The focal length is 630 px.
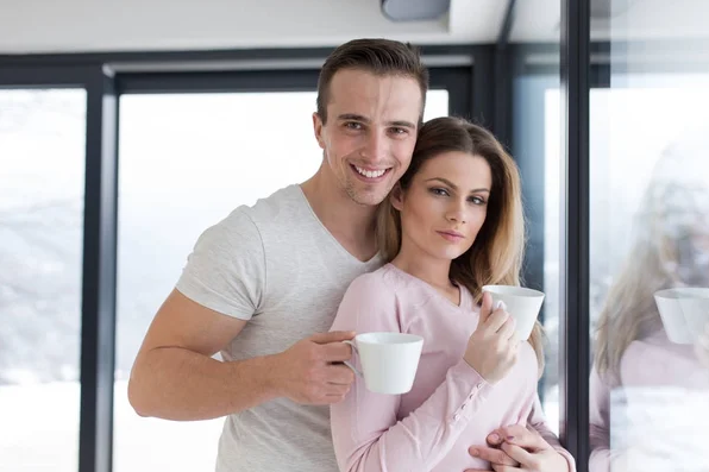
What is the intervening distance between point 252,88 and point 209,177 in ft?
1.30

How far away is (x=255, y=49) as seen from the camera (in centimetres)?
233

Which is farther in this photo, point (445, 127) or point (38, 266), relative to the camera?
point (38, 266)

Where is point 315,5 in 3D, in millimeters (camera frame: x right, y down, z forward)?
(-135, -809, 2207)

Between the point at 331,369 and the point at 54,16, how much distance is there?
194 centimetres

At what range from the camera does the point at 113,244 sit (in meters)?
2.54

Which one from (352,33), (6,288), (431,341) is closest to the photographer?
(431,341)

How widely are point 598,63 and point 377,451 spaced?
0.70 metres

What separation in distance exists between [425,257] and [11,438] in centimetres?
229

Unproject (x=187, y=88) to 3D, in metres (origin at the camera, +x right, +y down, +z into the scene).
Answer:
(-0.66, -0.59, 2.51)

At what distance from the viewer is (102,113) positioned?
2.43 metres

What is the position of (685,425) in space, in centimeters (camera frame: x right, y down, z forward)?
(34, 19, 64)

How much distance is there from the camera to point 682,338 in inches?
25.1

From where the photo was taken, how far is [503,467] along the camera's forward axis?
1014mm

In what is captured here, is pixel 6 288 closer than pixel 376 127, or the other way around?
pixel 376 127

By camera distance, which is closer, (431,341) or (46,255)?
(431,341)

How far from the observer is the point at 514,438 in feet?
3.45

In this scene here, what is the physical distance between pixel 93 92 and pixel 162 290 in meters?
0.83

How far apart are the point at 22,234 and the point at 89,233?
37cm

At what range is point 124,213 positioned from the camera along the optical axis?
8.49ft

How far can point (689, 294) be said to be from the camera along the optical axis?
0.62 meters

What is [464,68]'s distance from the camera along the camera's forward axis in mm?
2438

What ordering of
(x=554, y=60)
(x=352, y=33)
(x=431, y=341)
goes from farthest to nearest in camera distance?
1. (x=352, y=33)
2. (x=554, y=60)
3. (x=431, y=341)
